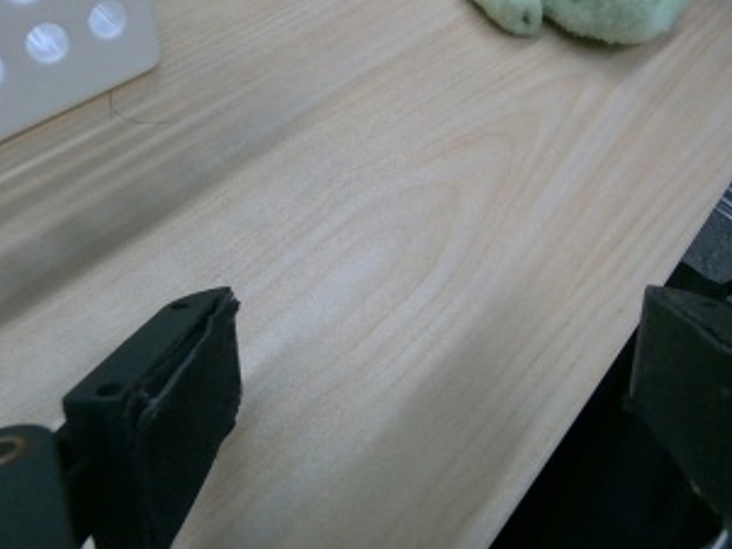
Q: What is the distance between the camera and the spot at (470, 348)?
A: 12.7 centimetres
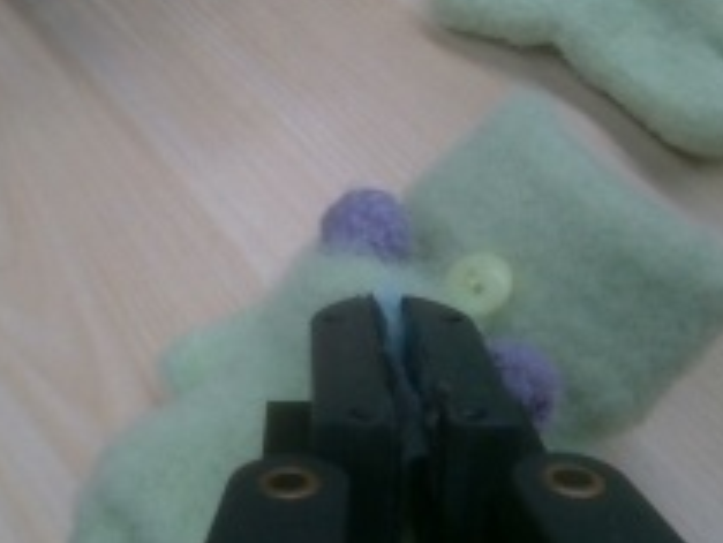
Q: What is the distance between the camera and the spot at (198, 105)?
A: 20.1 centimetres
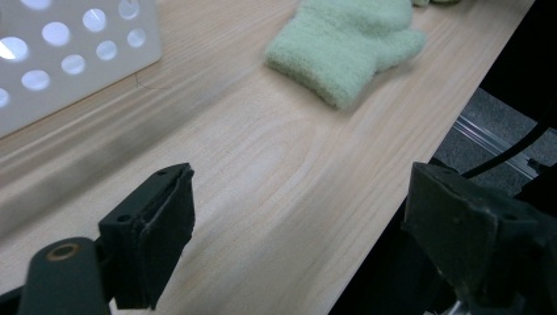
Q: What is the distance between the camera and the spot at (230, 137)?
A: 14.3 centimetres
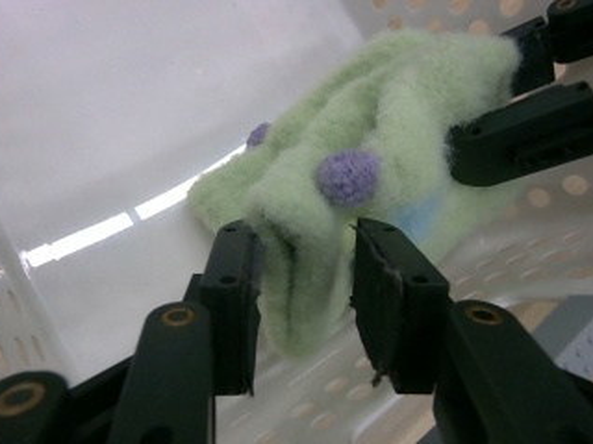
Q: What is the distance between the camera and the spot at (110, 283)?
A: 14.3 centimetres
